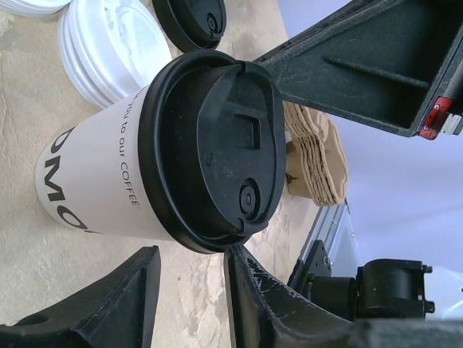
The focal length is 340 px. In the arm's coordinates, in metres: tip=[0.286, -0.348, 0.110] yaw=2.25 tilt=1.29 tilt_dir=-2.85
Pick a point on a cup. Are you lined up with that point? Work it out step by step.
Cup: at (165, 169)
Going straight down, the gripper lands at: (65, 261)
Error right in the image ≈ -0.029 m (measured in the arm's xy plane; from this camera angle, the point appears right of the landing spot)
Error up in the image ≈ 0.027 m
Image right, in the arm's axes = (cos(yaw), sin(yaw)) = (cos(2.25), sin(2.25)) = (-0.628, 0.778)
Image up, in the arm's axes = (-sin(yaw), cos(yaw)) = (-0.778, -0.628)
Move = error right × image right + error up × image up = -0.029 × (-0.628, 0.778) + 0.027 × (-0.778, -0.628) = (-0.003, -0.040) m
Goal = tip + move = (0.286, -0.348) + (-0.003, -0.040) = (0.283, -0.388) m
Length of the move = √((-0.003)² + (-0.040)²) = 0.040 m
Lined up (within 0.02 m)? 0.040 ≥ 0.02, so no
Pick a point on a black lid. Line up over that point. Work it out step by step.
Black lid: at (212, 143)
Going straight down, the gripper lands at: (65, 261)
Error right in the image ≈ -0.020 m (measured in the arm's xy plane; from this camera angle, the point appears right of the landing spot)
Error up in the image ≈ 0.038 m
Image right, in the arm's axes = (cos(yaw), sin(yaw)) = (cos(2.25), sin(2.25)) = (-0.628, 0.778)
Image up, in the arm's axes = (-sin(yaw), cos(yaw)) = (-0.778, -0.628)
Move = error right × image right + error up × image up = -0.020 × (-0.628, 0.778) + 0.038 × (-0.778, -0.628) = (-0.017, -0.039) m
Goal = tip + move = (0.286, -0.348) + (-0.017, -0.039) = (0.269, -0.387) m
Length of the move = √((-0.017)² + (-0.039)²) = 0.043 m
Lined up already (within 0.02 m)? 0.043 ≥ 0.02, so no
